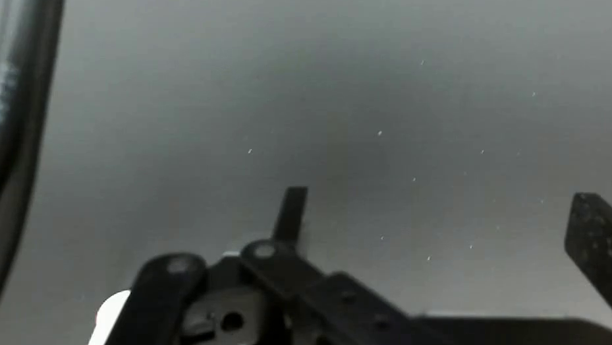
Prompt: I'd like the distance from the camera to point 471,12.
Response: about 39.7 centimeters

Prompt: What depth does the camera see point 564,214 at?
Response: about 47.8 centimeters

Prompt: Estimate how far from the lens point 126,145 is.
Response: about 45.8 centimeters

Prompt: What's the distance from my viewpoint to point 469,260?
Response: about 50.5 centimeters

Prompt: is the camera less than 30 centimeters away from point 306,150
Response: no

